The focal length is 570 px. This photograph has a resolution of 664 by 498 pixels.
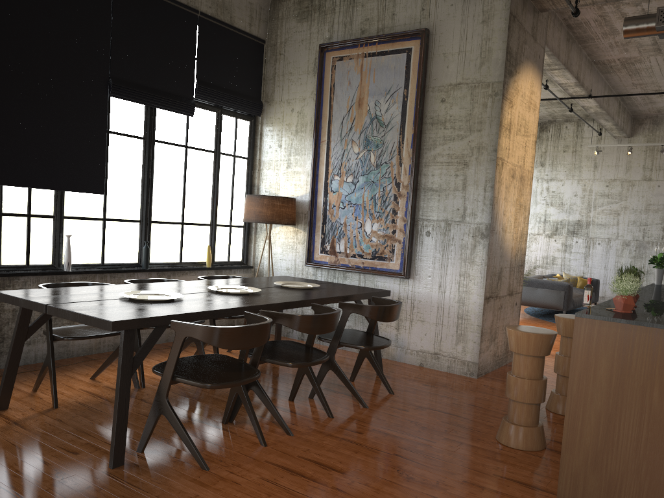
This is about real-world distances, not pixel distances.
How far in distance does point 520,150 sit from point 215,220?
4.28m

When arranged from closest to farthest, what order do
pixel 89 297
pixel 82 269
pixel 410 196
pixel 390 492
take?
pixel 390 492
pixel 89 297
pixel 82 269
pixel 410 196

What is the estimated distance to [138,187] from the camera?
23.6ft

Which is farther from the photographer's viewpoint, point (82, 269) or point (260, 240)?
point (260, 240)

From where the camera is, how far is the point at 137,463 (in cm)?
395

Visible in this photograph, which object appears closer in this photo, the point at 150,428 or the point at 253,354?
the point at 150,428

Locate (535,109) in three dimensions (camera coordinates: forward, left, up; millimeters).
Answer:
(7721, -2731, 2126)

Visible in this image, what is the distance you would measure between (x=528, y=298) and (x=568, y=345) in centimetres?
712

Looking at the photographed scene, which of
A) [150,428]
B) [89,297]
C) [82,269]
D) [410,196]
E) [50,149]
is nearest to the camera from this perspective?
[150,428]

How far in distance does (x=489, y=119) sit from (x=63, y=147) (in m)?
4.82

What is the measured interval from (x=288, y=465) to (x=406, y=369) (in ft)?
10.7

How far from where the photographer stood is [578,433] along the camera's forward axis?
12.4 ft

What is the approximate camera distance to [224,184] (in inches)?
331

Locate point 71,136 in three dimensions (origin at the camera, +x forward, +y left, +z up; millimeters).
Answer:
(6338, 2878, 1445)

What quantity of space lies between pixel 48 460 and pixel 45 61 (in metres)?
4.21

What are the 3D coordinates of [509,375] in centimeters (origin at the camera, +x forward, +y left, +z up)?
(480, -149, -90)

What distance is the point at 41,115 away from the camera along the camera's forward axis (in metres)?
6.05

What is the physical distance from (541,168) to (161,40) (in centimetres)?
1313

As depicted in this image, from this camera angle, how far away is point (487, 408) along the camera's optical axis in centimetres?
574

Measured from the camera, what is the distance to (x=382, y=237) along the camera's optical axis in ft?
24.8

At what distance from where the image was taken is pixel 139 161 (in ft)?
23.6

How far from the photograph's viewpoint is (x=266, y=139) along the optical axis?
8739 mm
